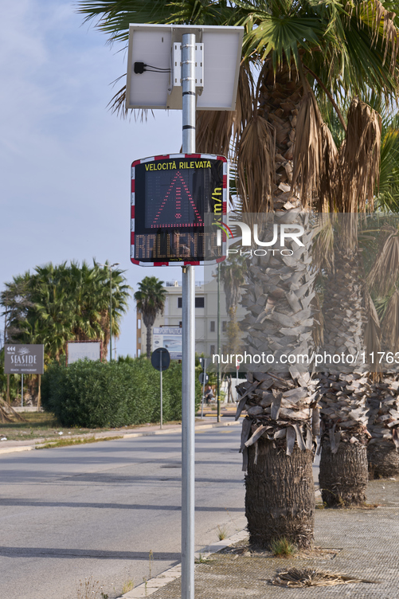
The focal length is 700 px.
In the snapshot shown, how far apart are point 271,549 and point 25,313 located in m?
44.7

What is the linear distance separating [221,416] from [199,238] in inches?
1610

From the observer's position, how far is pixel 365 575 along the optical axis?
19.6 feet

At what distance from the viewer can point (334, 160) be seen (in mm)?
8705

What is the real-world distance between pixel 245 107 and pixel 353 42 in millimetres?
1389

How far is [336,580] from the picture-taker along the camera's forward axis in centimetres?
580

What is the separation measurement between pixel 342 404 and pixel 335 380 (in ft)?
1.14

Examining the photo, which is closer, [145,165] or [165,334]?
[145,165]

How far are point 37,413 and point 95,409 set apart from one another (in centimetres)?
863

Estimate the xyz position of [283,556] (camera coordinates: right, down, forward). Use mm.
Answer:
(787, 2417, 6616)

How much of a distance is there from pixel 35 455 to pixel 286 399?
13.6 meters

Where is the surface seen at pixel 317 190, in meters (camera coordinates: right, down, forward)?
(1.42, -1.31, 8.44)

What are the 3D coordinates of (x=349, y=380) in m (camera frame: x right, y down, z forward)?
(2.12, 1.15, 9.93)

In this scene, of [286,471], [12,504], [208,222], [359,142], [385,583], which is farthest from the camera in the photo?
[12,504]

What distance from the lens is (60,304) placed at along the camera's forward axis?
4589cm

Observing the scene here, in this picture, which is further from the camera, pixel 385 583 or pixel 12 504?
pixel 12 504

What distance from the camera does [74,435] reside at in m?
25.9

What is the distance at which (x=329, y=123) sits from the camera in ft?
34.8

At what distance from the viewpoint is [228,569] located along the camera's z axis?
624 cm

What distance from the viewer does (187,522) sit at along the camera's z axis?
462cm

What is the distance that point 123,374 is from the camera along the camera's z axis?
3061 cm

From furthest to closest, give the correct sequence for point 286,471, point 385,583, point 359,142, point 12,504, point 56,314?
point 56,314, point 12,504, point 359,142, point 286,471, point 385,583

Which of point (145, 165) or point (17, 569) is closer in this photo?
point (145, 165)
